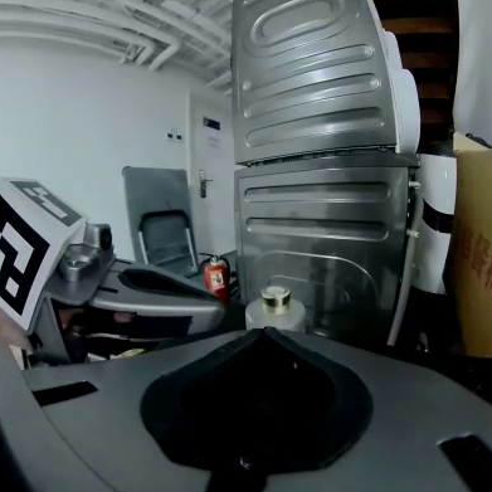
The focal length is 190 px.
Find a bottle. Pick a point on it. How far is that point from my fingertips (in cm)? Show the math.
Where the fingertips would meet: pixel (249, 326), depth: about 10.7 cm
Bottle: pixel (274, 310), depth: about 18.7 cm
Ahead = object depth - fingertip depth = 18.7 - 10.7 = 8.0 cm
Right of the fingertips: about 2.1 cm
Down from the fingertips: about 2.1 cm
Distance = sqrt(ahead^2 + right^2 + down^2) = sqrt(8.0^2 + 2.1^2 + 2.1^2) = 8.5 cm
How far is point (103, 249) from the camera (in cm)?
12.8
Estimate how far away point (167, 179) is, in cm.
160.3
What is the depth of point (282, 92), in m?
0.451
